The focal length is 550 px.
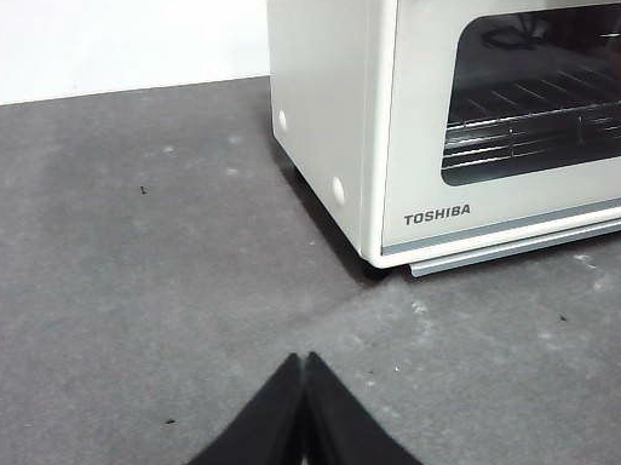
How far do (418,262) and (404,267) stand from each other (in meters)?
0.034

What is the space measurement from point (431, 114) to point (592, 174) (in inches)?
5.04

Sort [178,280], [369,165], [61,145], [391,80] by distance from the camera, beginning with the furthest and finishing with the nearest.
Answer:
[61,145] → [178,280] → [369,165] → [391,80]

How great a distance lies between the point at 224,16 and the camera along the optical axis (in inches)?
25.91

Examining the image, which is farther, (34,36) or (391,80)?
(34,36)

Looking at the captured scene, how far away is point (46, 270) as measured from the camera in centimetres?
36.2

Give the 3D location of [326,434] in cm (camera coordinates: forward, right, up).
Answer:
(8.4, 0.2, -3.1)

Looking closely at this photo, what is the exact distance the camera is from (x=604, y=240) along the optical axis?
382 millimetres

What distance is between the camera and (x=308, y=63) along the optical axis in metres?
0.342

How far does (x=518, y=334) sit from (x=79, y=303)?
0.257 meters

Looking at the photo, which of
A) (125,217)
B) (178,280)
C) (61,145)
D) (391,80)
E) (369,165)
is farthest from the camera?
(61,145)

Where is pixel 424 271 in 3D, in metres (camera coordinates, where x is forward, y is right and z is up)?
(0.329, 0.068, -0.024)

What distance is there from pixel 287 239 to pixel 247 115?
0.255 metres

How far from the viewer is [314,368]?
11.4cm

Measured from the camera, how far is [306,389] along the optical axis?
10.3 cm

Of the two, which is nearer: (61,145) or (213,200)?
(213,200)

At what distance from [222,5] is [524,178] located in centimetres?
46.8

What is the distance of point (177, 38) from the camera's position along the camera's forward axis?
25.85 inches

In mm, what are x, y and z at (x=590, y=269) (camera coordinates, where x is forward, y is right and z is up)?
(355, 179, -24)

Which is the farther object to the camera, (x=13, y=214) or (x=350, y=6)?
(x=13, y=214)

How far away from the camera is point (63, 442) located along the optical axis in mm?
250

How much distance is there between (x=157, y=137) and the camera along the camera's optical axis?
1.812 ft

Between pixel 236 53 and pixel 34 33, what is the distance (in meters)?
0.227
